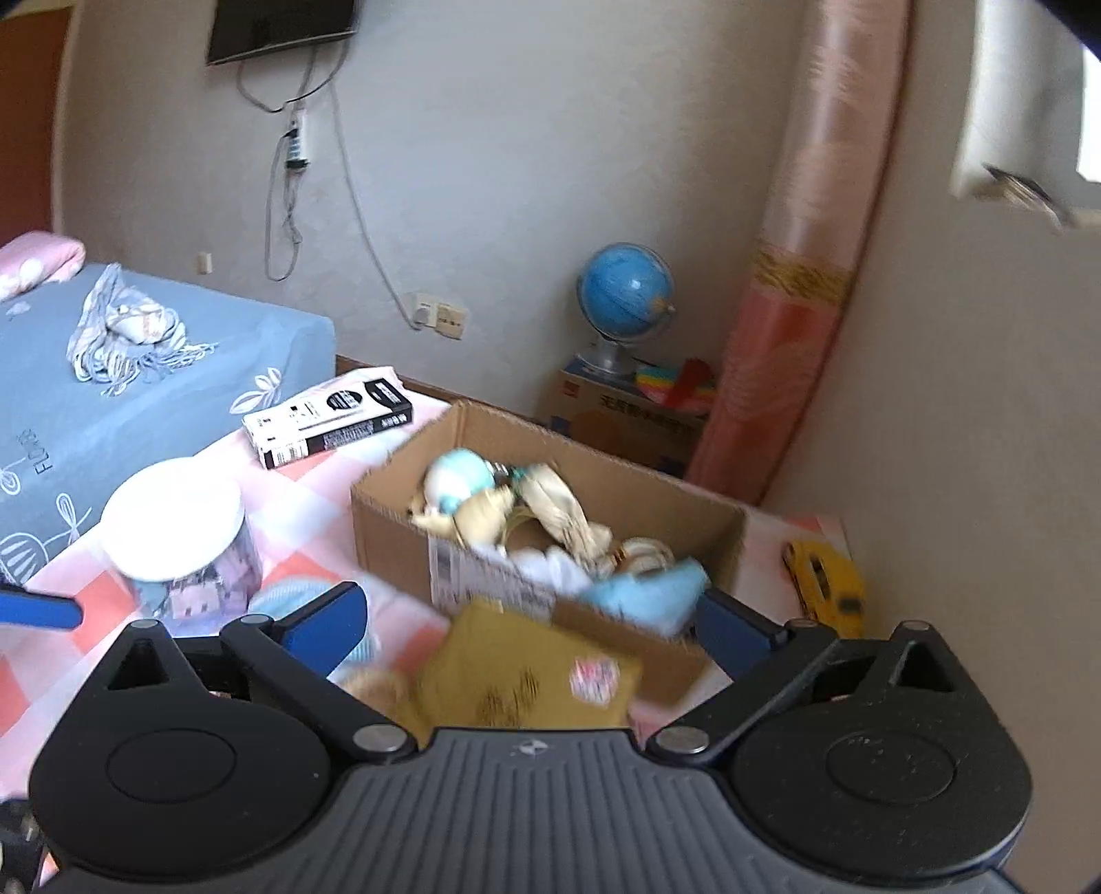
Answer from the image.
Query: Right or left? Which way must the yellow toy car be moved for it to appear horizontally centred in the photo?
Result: left
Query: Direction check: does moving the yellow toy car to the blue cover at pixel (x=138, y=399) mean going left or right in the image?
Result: left
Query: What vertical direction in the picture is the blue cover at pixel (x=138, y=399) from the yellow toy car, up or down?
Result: up
